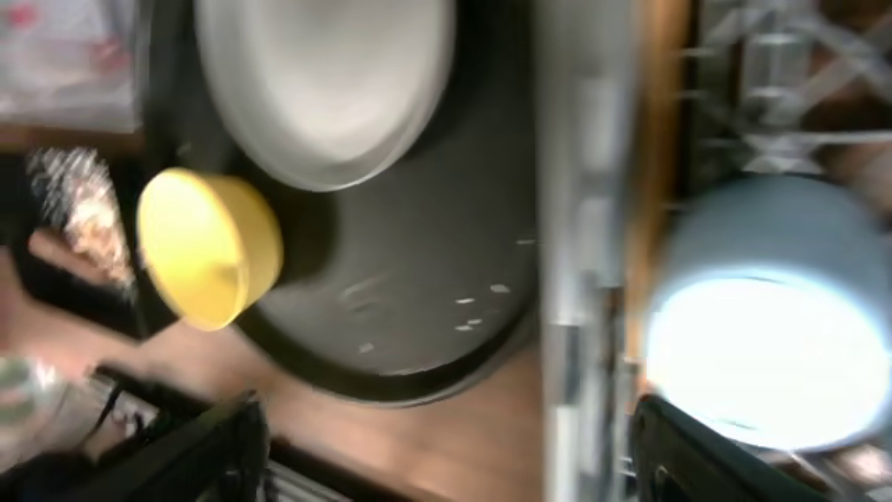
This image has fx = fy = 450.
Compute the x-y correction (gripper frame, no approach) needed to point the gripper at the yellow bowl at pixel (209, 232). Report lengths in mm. Left 192 millimeters, then down 69 millimeters
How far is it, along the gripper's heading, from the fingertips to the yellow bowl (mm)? ~268 millimeters
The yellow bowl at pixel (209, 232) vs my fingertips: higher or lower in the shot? Higher
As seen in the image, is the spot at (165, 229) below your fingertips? No
